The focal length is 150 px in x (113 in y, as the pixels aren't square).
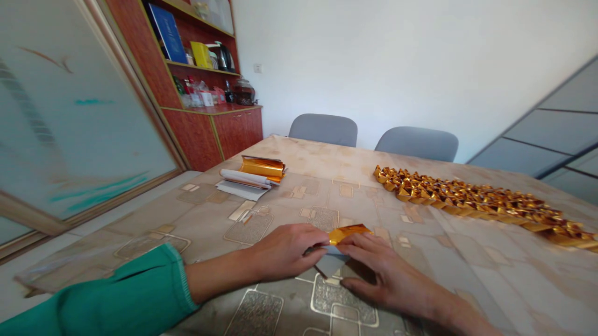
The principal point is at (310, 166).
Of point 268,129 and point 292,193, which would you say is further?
point 268,129

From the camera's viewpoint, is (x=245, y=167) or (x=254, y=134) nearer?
(x=245, y=167)

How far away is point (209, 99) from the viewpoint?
49.81 inches

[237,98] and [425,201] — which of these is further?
[237,98]

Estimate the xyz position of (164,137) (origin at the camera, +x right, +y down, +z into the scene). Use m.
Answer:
(-1.216, -0.319, 1.222)

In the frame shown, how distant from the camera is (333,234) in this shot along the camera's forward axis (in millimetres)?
296

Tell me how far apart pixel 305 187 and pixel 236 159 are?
295mm

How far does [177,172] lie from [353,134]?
1683 mm

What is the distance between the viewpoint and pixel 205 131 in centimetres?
116.8

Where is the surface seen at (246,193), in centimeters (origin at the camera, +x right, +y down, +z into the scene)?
(-16.0, 9.3, 36.8)

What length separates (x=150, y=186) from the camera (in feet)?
3.85

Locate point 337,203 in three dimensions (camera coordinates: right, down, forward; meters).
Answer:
(0.069, 0.127, 0.379)

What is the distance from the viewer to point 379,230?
317 millimetres

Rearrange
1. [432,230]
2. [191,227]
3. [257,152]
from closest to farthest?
[191,227] < [432,230] < [257,152]

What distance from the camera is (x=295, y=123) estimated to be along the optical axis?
34.10 inches

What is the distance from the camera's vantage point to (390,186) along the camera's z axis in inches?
17.88

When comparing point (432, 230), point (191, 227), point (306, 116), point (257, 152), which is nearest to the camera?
point (191, 227)

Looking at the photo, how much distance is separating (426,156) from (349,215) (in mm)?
725

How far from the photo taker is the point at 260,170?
1.444 feet

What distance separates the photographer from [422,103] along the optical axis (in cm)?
155.2

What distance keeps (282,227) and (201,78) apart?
178.6cm

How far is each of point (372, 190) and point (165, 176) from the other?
1721mm

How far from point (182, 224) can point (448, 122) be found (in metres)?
2.37
